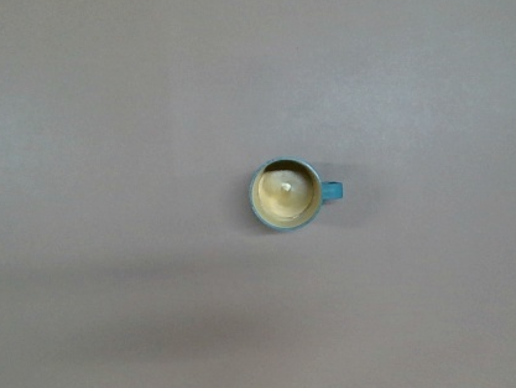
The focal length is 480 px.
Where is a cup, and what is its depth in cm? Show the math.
Pixel: (288, 192)
Opposite edges: (258, 216), (315, 170)
Size in the image = √((315 - 258)² + (216 - 170)²) = 73 px
True size ≈ 9.0 cm
Distance = focal length · true size / size in the image = 480 · 9.0 / 73 = 59.2 cm
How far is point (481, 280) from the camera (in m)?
0.64
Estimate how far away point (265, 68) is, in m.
0.60
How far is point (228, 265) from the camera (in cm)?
63.9
